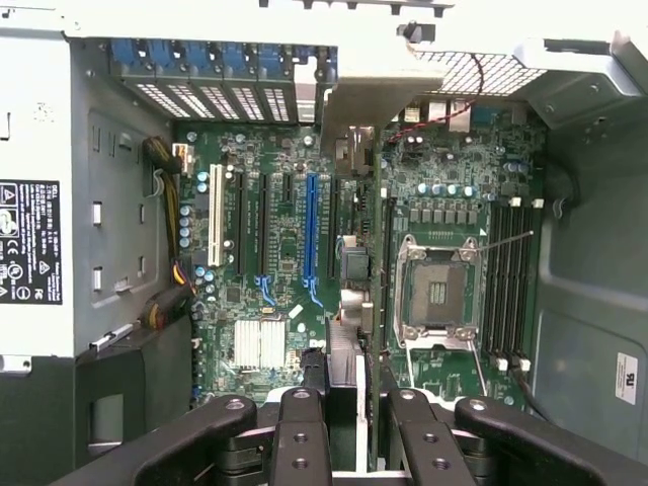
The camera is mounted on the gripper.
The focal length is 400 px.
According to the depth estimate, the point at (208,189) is 34 cm from the camera.
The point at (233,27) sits 19 cm from the camera.
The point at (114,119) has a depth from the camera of 24 cm.
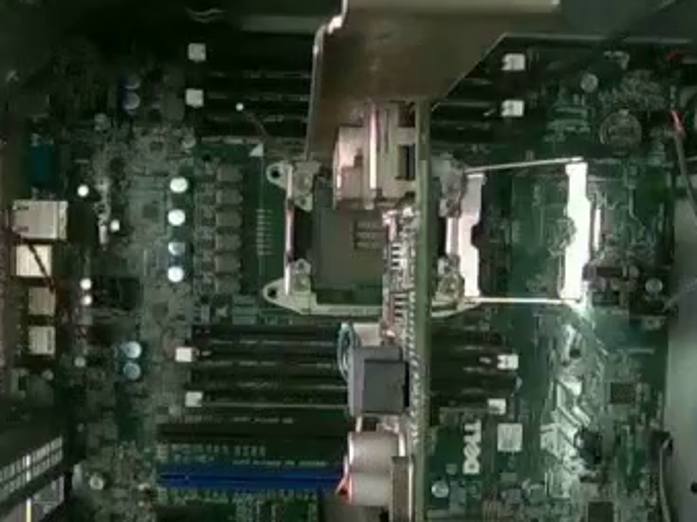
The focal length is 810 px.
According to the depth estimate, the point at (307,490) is 38 cm from the camera.
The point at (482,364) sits 38 cm from the camera.
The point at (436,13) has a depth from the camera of 10 cm.
